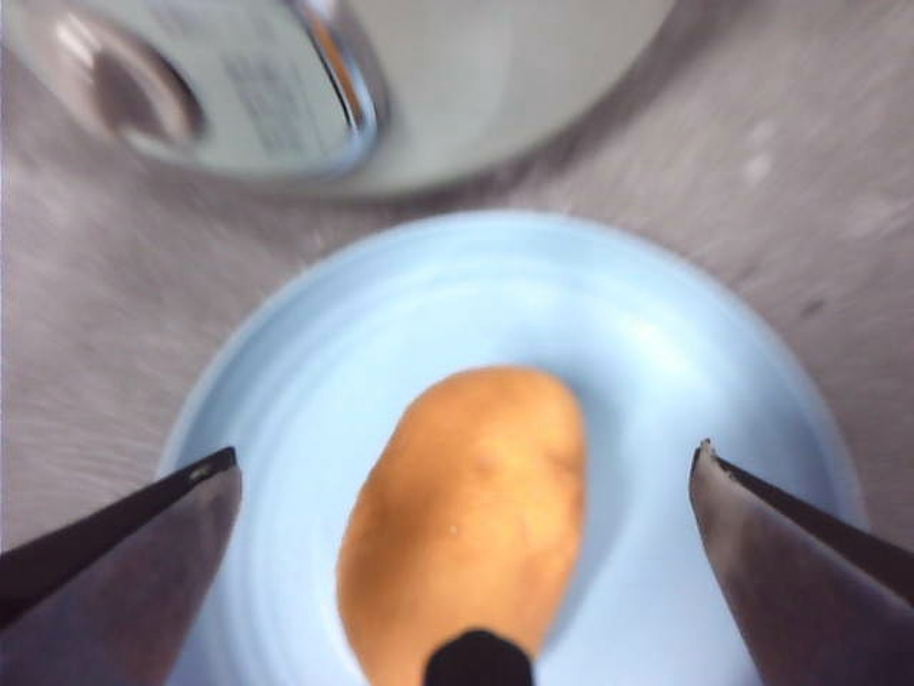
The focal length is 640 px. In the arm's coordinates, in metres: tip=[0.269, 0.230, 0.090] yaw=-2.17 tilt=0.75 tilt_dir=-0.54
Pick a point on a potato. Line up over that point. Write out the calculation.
Potato: at (471, 515)
Spot straight below the gripper: (471, 482)
Gap right in the image ≈ 0.001 m
Gap up in the image ≈ -0.008 m
Image right, in the arm's axes = (cos(yaw), sin(yaw)) = (cos(-2.17), sin(-2.17)) = (-0.564, -0.826)
Image up, in the arm's axes = (-sin(yaw), cos(yaw)) = (0.826, -0.564)
Move = gap right × image right + gap up × image up = 0.001 × (-0.564, -0.826) + (-0.008) × (0.826, -0.564) = (-0.007, 0.004) m
New position = tip + move = (0.269, 0.230) + (-0.007, 0.004) = (0.262, 0.234) m
Length of the move = √((-0.007)² + 0.004²) = 0.008 m
Lined up to begin with (within 0.02 m)? 0.008 < 0.02, so yes
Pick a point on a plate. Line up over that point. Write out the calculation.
Plate: at (671, 359)
Spot straight below the gripper: (471, 482)
Gap right in the image ≈ 0.064 m
Gap up in the image ≈ 0.048 m
Image right, in the arm's axes = (cos(yaw), sin(yaw)) = (cos(-2.17), sin(-2.17)) = (-0.564, -0.826)
Image up, in the arm's axes = (-sin(yaw), cos(yaw)) = (0.826, -0.564)
Move = gap right × image right + gap up × image up = 0.064 × (-0.564, -0.826) + 0.048 × (0.826, -0.564) = (0.004, -0.080) m
New position = tip + move = (0.269, 0.230) + (0.004, -0.080) = (0.273, 0.150) m
Length of the move = √(0.004² + (-0.080)²) = 0.080 m
Lined up to begin with (within 0.02 m)? 0.080 ≥ 0.02, so no
